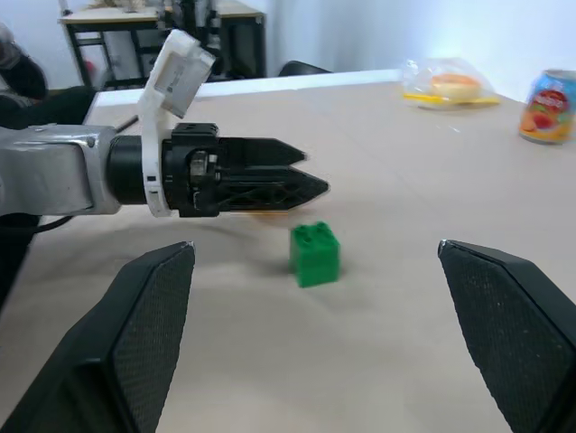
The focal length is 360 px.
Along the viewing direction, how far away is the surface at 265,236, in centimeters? 32.0 cm
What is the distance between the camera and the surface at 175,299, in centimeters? 8.4 cm
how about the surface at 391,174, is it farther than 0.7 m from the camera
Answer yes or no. No
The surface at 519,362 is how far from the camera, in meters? 0.069 m
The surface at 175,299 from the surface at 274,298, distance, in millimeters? 182 mm
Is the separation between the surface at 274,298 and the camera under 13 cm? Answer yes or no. No
